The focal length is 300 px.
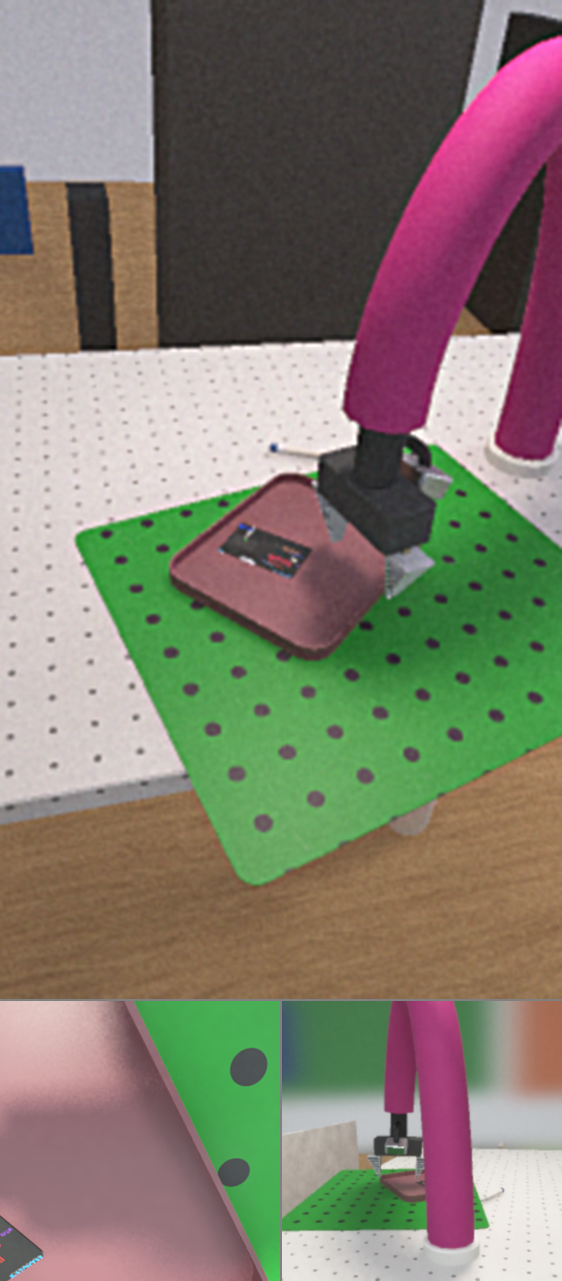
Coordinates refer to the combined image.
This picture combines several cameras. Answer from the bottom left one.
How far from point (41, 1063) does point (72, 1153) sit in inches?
1.40

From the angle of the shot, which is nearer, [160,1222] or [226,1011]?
[226,1011]

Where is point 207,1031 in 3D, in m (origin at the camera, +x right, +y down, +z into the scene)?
(0.024, -0.039, 0.106)

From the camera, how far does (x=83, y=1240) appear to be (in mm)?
136

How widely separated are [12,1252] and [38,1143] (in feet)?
0.180

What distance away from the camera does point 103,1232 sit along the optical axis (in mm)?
135

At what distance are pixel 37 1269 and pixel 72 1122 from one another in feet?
0.248

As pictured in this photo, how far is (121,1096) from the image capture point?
0.362 ft

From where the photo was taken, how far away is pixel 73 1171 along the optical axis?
0.399 ft

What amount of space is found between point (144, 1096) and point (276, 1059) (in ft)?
0.168

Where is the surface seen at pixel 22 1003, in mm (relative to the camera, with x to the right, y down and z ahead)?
(-37, -43, 95)

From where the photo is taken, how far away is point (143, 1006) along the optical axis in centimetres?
10.1

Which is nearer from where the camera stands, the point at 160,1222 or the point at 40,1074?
the point at 40,1074

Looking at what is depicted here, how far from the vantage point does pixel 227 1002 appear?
4.04 inches

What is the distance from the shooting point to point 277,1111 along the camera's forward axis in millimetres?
121

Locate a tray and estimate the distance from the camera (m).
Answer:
(82, 1140), 0.116 m

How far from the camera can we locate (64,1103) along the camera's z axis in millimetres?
110
